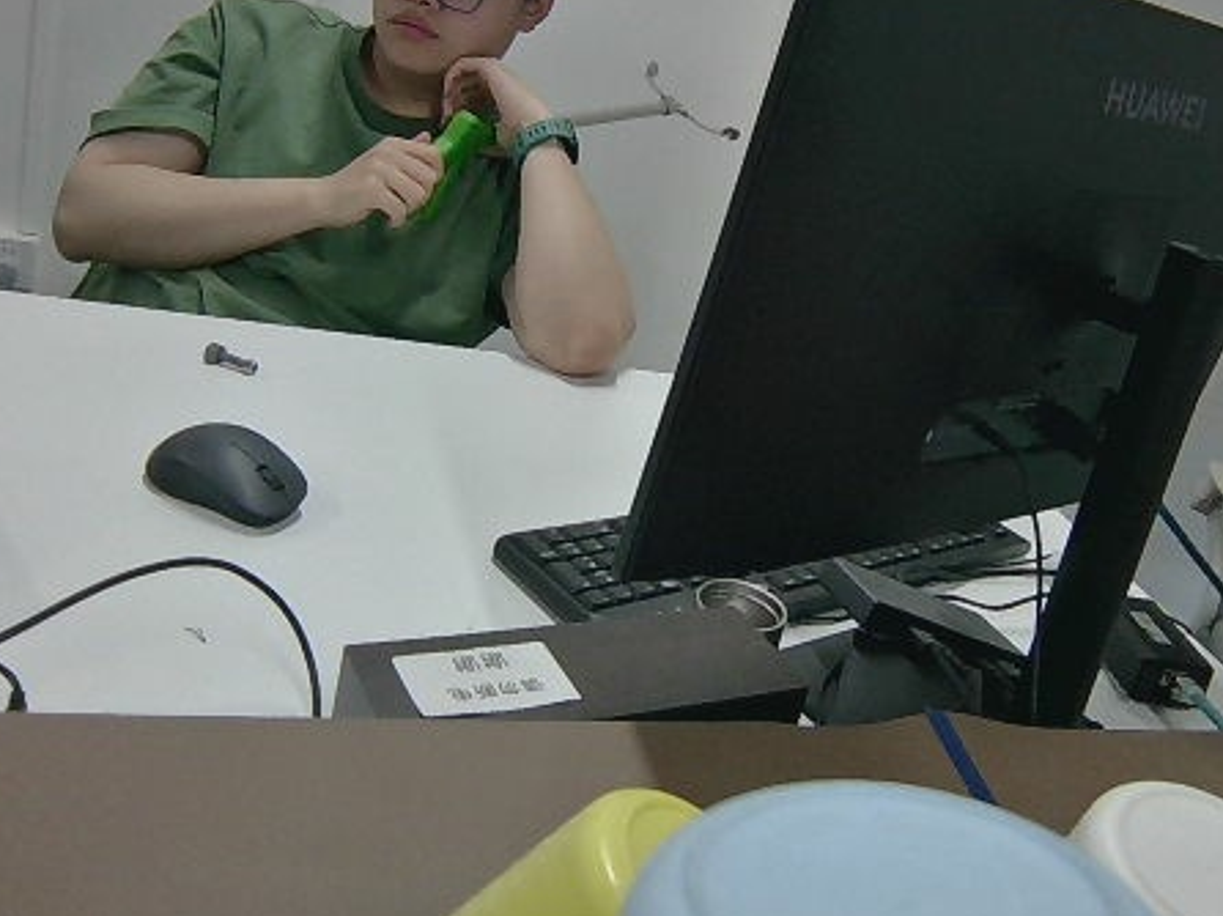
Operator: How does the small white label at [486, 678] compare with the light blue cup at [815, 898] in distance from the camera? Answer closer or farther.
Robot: farther
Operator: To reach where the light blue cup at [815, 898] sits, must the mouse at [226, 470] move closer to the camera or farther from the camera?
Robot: closer
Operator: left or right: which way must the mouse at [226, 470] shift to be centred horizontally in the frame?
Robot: right
